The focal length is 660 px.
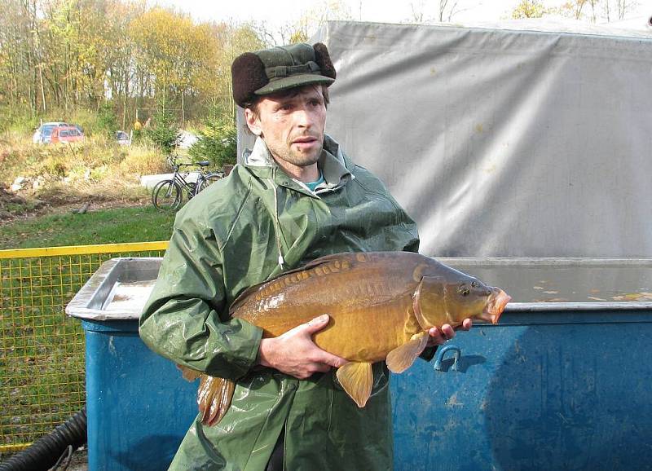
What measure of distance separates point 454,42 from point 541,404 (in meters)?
3.16

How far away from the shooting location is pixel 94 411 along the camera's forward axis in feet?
11.6

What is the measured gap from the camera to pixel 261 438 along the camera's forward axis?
2184 mm

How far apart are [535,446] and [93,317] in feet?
8.53

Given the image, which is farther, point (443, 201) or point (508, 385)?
point (443, 201)

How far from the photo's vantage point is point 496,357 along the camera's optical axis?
3.73m

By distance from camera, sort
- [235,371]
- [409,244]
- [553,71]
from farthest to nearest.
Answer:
[553,71] > [409,244] > [235,371]

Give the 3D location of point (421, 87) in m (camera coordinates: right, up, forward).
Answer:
(0.83, 1.27, 5.64)

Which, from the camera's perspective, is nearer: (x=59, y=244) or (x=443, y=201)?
(x=443, y=201)

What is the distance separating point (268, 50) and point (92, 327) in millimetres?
1962

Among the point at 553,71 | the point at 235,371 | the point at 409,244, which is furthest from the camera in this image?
the point at 553,71

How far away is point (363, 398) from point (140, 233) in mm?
11881

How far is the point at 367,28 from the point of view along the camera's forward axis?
5457mm

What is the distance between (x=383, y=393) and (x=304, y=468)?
0.40 meters

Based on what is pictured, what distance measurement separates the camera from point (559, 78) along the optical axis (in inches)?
225

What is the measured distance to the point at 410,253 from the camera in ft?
7.41

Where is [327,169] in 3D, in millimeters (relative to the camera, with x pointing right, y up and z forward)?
(4, 243, 2396)

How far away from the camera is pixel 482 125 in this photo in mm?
5766

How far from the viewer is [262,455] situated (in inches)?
85.7

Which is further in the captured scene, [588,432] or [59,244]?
[59,244]

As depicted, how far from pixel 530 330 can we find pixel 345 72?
278 centimetres

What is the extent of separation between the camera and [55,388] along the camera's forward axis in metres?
5.52

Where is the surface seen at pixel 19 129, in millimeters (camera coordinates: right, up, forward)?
(-12280, 4224, 26219)
